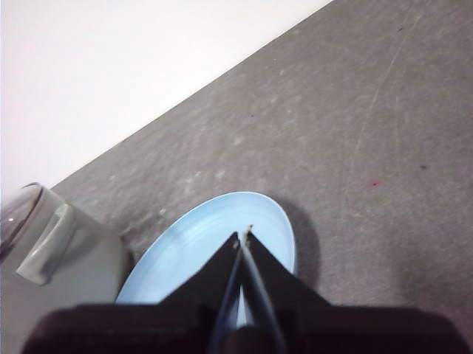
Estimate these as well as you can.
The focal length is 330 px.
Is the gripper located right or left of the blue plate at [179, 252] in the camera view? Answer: right
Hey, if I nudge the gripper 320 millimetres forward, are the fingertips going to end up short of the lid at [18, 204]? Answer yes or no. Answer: no
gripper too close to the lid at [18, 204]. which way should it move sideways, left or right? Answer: right
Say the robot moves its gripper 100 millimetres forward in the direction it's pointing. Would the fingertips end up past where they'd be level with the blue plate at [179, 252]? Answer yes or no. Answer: no
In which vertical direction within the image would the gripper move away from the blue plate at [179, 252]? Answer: up
